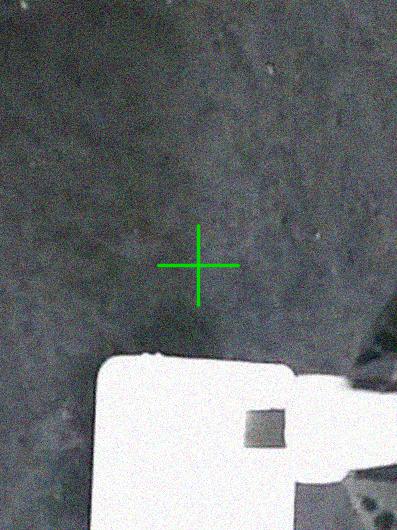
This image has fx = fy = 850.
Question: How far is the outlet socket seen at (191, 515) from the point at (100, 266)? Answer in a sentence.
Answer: It comes to 4.0 cm.

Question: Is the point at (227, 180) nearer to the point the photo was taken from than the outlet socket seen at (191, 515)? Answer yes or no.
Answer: no

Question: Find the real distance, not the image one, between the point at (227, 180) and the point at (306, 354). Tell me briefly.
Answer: Around 3.8 cm, point to point.

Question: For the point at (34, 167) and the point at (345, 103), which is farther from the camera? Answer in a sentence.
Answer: The point at (345, 103) is the more distant one.

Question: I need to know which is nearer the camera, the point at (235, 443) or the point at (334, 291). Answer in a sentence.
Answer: The point at (235, 443) is the nearer one.

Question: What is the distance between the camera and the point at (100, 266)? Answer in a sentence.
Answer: It's 13.3 cm away.

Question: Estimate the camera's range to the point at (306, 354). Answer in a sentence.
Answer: I'd say 16.4 cm.

